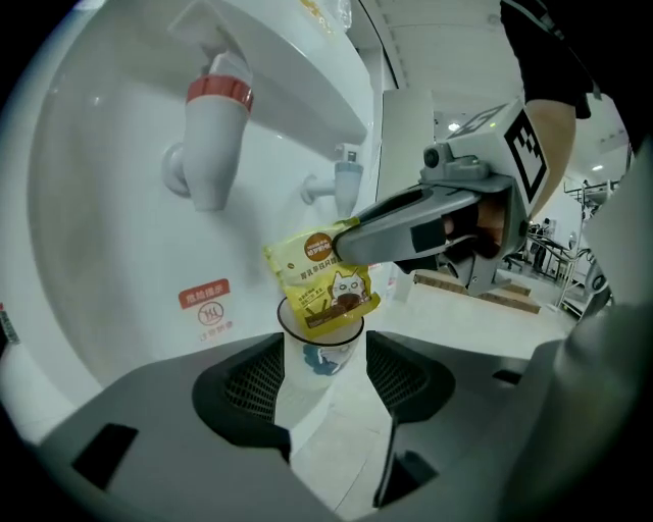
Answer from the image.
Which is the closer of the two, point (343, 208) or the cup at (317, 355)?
The cup at (317, 355).

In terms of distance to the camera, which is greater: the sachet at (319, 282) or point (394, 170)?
Point (394, 170).

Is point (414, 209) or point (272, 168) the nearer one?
Point (414, 209).

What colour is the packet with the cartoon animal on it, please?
The packet is mainly yellow.

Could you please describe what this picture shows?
A hand-held gripper holds a small packet with a cartoon cat on it over a cup, in front of a white water dispenser with two taps, while another gripper's jaws are in the foreground.

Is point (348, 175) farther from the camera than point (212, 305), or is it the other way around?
Point (348, 175).

